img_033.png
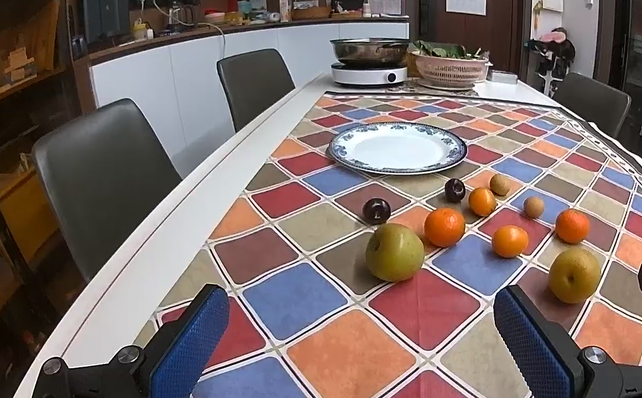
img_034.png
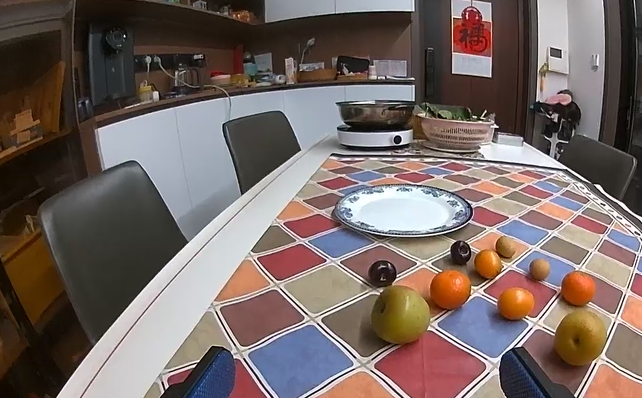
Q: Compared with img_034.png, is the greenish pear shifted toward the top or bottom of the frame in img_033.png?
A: top
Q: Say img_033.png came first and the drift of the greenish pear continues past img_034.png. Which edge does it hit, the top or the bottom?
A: the bottom
